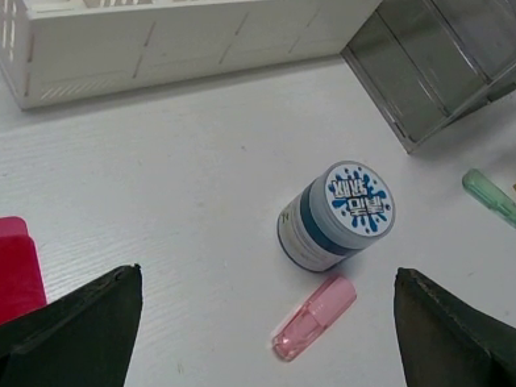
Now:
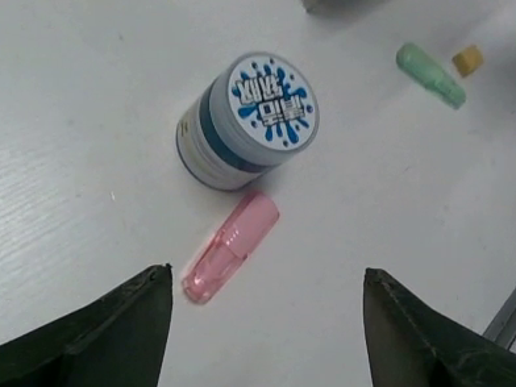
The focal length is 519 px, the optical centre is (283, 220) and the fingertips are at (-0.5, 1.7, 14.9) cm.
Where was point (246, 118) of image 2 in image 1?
[338, 208]
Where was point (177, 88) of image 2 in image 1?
[281, 188]
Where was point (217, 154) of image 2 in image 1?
[311, 236]
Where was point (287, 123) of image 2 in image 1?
[369, 215]
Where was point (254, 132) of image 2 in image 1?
[343, 219]
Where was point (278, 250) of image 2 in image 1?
[354, 327]
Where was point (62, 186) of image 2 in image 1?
[188, 251]
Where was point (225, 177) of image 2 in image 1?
[315, 257]
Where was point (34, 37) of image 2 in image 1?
[183, 142]
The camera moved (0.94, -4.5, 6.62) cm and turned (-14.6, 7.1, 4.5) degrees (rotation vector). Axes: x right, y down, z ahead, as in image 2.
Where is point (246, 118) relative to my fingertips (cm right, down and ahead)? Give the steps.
Match in image 1: (338, 208)
Lens distortion: small
Corrected for the turn = (338, 208) rotated by (14.6, -7.1, -4.5) degrees = (268, 70)
Disparity in y = 70 - 118 = -48 px
Pixels from centre = 70 - 220 = -150 px
Depth = (focal length · move down - pixels from centre · move ahead) / disparity = (519 · (-4.5) - (-150) · 6.62) / (-48) = (-2335.5 - (-993)) / (-48) = -1342.5 / (-48) = 28.0 cm
Right of the camera = (x - centre x) · depth / focal length = (246 - 283) · 28.0 / 519 = -2.0 cm
Down from the camera = (y - centre y) · depth / focal length = (118 - 220) · 28.0 / 519 = -5.5 cm
From the fingertips = (right, down, depth) - fingertips = (-2.0, -5.5, 28.0) - (-0.5, 1.7, 14.9) = (-1.5, -7.2, 13.1) cm
Between the fingers? no
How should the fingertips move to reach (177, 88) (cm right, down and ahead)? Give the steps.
Match in image 1: (281, 188)
Lens distortion: small
Corrected for the turn = (281, 188) rotated by (14.6, -7.1, -4.5) degrees = (206, 52)
Disparity in y = 52 - 88 = -36 px
Pixels from centre = 52 - 220 = -168 px
Depth = (focal length · move down - pixels from centre · move ahead) / disparity = (519 · (-4.5) - (-168) · 6.62) / (-36) = (-2335.5 - (-1112.16)) / (-36) = -1223.34 / (-36) = 34.0 cm
Right of the camera = (x - centre x) · depth / focal length = (177 - 283) · 34.0 / 519 = -6.9 cm
Down from the camera = (y - centre y) · depth / focal length = (88 - 220) · 34.0 / 519 = -8.6 cm
From the fingertips = (right, down, depth) - fingertips = (-6.9, -8.6, 34.0) - (-0.5, 1.7, 14.9) = (-6.4, -10.3, 19.1) cm
Between the fingers? no
